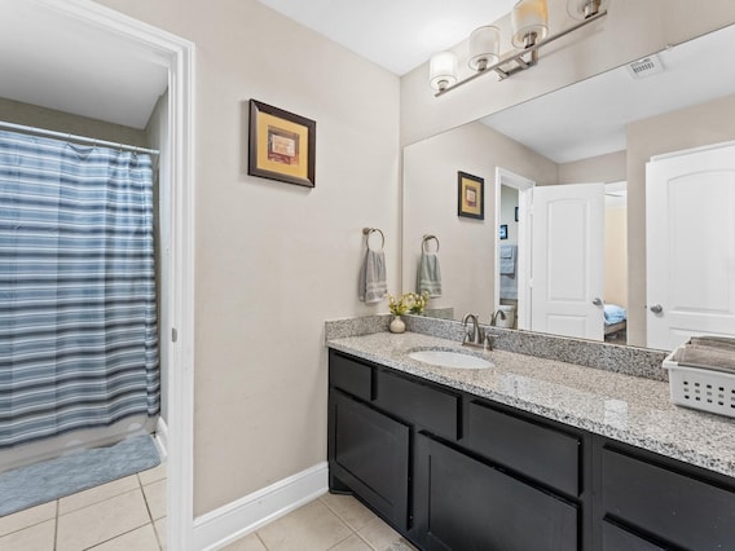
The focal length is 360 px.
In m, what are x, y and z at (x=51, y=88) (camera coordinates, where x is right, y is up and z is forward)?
(-1.97, 1.17, 2.25)

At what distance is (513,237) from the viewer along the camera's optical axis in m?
1.84

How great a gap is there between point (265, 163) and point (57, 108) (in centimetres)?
198

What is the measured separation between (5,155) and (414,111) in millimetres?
2404

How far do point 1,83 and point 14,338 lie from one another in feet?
5.09

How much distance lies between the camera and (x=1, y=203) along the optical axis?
2102mm

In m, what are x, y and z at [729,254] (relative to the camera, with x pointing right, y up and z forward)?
(1.19, 0.07, 1.18)

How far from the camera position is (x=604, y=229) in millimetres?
1474

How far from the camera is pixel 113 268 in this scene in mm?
2451

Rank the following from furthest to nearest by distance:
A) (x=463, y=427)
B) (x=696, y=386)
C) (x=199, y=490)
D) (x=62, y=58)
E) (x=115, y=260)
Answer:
(x=115, y=260)
(x=62, y=58)
(x=199, y=490)
(x=463, y=427)
(x=696, y=386)

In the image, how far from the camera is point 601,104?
4.87 ft

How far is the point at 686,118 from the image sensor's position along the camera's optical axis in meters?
1.26

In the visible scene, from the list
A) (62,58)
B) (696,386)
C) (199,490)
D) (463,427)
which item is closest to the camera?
(696,386)

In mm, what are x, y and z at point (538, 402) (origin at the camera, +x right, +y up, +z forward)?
(505, -376, 1062)

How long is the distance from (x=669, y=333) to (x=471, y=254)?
94 centimetres

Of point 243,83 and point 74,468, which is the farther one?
point 74,468

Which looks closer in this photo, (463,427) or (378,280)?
(463,427)

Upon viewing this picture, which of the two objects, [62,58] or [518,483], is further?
[62,58]

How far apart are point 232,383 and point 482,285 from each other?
134 centimetres

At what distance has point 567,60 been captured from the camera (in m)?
1.55

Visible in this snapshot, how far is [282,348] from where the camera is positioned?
179 centimetres

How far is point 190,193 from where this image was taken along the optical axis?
149 cm

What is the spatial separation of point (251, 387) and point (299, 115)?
1.35 metres
